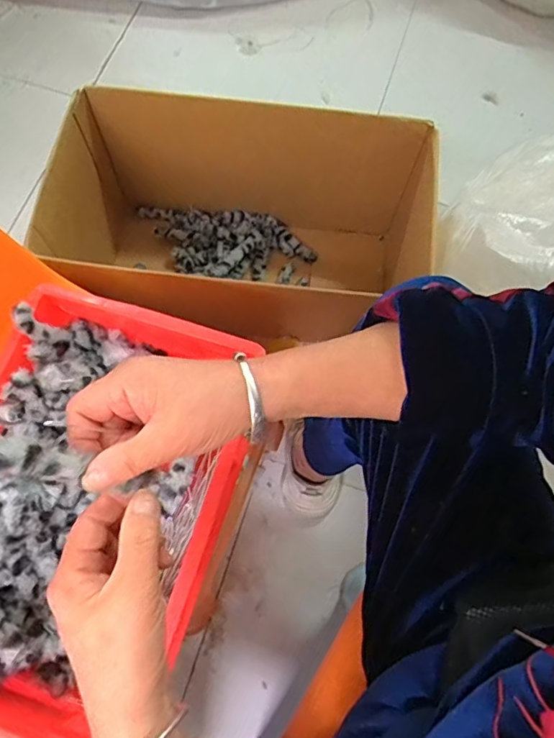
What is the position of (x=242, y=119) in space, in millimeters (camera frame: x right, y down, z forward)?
(-51, -376, 790)

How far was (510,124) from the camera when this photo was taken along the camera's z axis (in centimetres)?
111.5

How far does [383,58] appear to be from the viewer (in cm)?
112.7

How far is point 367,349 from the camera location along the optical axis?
35.7 centimetres

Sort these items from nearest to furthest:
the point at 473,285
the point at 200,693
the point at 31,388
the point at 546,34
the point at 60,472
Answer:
the point at 60,472 → the point at 31,388 → the point at 473,285 → the point at 200,693 → the point at 546,34

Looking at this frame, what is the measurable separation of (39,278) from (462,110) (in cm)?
98.6

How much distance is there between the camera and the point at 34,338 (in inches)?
19.56

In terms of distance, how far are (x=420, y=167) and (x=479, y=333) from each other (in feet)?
1.733

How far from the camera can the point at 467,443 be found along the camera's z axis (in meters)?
0.408

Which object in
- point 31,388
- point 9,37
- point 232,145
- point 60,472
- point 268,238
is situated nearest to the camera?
point 60,472

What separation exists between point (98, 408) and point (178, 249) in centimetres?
67.2

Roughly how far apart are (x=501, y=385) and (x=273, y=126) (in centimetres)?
60.2

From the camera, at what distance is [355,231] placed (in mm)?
1019

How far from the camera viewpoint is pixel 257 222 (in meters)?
0.966

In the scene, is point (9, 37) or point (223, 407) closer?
point (223, 407)

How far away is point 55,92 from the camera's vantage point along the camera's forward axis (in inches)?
41.54

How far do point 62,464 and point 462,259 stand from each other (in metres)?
0.531

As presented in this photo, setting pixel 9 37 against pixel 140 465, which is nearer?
pixel 140 465

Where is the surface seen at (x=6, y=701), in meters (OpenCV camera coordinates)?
(-0.221, 0.272, 0.430)

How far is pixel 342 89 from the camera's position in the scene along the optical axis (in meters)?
1.145

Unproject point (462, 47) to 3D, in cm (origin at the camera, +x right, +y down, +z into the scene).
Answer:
(38.1, -65.9, 107.6)

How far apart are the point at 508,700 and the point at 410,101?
1.169 metres

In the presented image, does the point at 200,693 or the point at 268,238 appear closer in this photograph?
the point at 200,693
